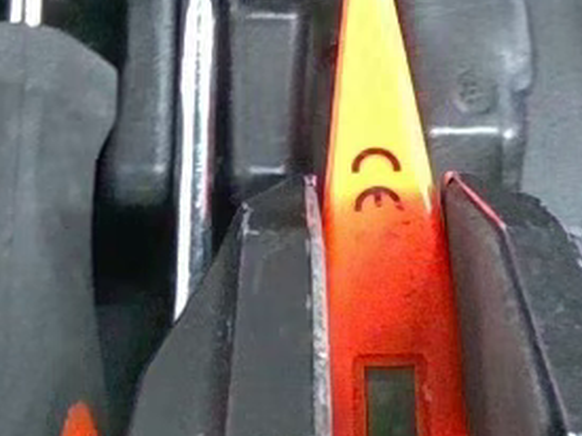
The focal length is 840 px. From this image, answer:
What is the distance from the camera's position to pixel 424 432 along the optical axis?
8.7 centimetres

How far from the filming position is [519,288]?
74mm

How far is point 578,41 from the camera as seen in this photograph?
0.133 meters

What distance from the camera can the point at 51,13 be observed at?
11.1 centimetres

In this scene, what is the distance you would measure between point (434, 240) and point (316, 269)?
20 mm

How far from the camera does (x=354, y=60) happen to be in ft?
0.328

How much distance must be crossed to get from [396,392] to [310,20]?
5.3 cm

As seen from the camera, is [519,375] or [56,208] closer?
[519,375]

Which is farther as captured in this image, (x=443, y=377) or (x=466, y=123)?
(x=466, y=123)

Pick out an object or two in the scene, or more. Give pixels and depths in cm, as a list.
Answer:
- orange tester [384,284]: 9.2 cm

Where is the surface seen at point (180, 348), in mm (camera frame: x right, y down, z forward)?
(-9, 11, 73)

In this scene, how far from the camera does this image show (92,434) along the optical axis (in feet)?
0.305

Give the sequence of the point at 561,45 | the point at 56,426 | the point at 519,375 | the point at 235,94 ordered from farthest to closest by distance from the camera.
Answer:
the point at 561,45 > the point at 235,94 > the point at 56,426 > the point at 519,375

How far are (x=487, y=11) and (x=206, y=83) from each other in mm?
40

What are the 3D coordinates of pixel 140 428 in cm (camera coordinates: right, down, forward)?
(-1.1, 1.6, 6.5)

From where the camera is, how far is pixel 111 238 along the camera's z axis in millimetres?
109

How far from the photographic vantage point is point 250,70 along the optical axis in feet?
0.363

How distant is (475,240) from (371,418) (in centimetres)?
2.1
